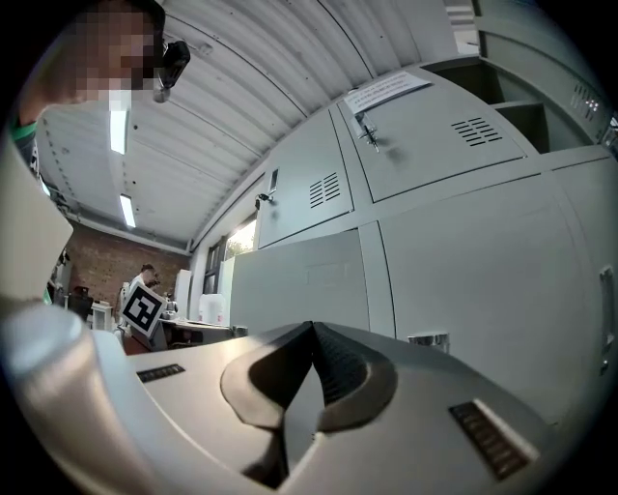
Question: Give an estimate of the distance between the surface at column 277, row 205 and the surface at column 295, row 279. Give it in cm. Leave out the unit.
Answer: 21.0

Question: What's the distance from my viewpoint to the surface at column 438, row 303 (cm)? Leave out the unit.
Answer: 12.1

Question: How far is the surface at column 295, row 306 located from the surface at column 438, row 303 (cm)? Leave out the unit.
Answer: 20.6

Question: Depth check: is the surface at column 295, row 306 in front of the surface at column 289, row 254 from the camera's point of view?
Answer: yes

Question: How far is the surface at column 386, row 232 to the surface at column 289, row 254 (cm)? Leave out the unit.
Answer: 18.1

